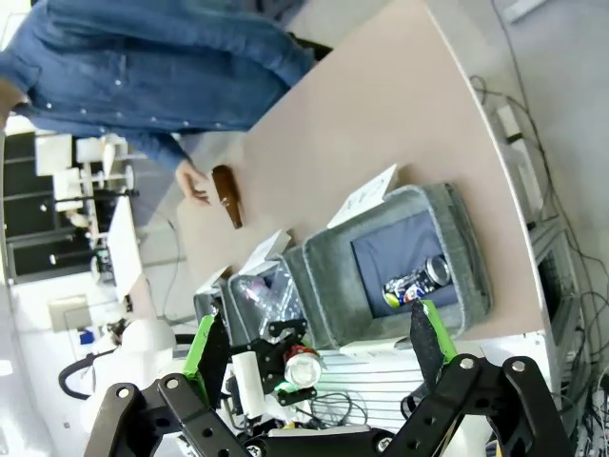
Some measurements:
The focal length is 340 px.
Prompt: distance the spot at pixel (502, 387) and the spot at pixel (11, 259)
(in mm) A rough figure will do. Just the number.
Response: 6890

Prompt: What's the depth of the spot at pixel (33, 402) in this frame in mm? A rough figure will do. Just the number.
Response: 3764

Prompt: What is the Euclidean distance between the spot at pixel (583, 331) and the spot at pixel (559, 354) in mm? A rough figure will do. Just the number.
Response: 460

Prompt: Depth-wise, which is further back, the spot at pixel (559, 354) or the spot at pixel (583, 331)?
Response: spot at pixel (583, 331)

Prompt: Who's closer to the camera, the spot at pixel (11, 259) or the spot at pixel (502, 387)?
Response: spot at pixel (502, 387)

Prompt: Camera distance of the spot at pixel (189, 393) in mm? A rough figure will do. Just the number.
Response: 92

